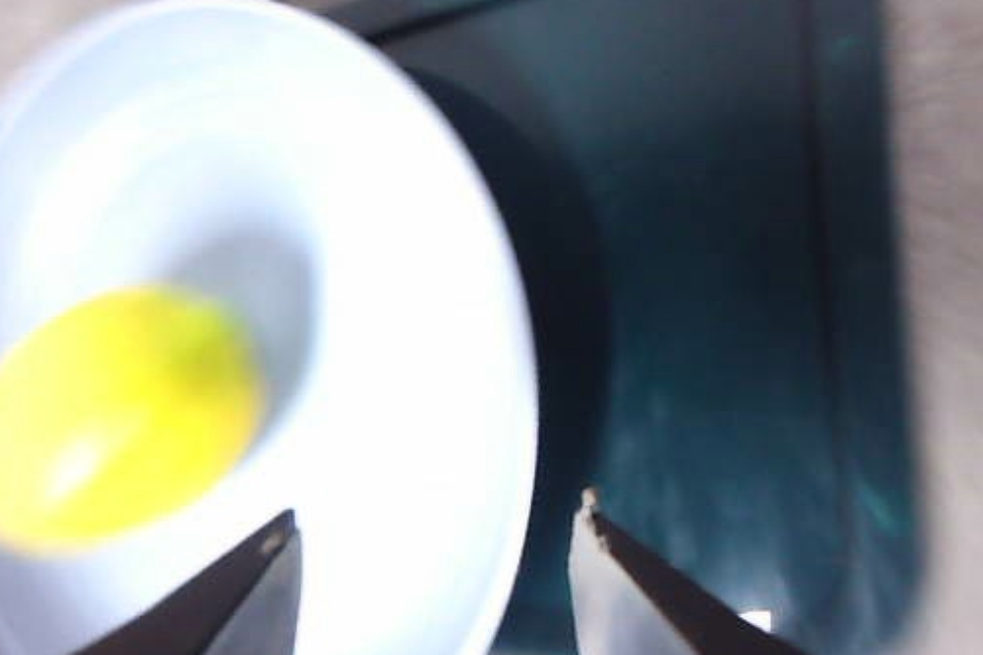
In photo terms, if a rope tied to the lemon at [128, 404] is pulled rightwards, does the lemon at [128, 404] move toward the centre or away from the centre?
toward the centre
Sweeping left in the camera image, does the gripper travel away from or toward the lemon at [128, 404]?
toward
